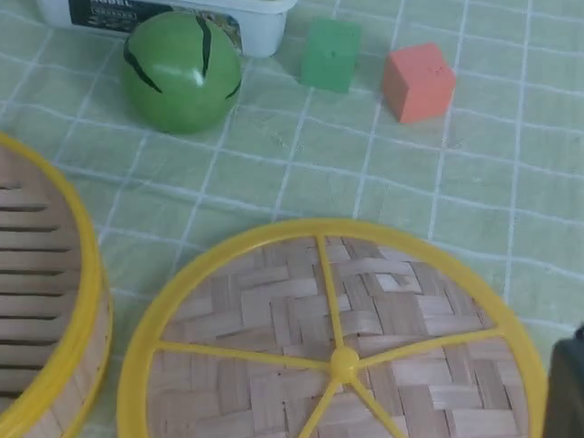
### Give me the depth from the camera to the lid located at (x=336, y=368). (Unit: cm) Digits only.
39.9

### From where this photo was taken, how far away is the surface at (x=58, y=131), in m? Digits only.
0.541

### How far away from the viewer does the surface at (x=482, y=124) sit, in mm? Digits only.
563

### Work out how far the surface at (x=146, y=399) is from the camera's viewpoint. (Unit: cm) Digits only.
41.3

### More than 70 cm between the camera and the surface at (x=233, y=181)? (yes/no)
No

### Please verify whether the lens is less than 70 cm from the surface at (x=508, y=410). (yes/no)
Yes

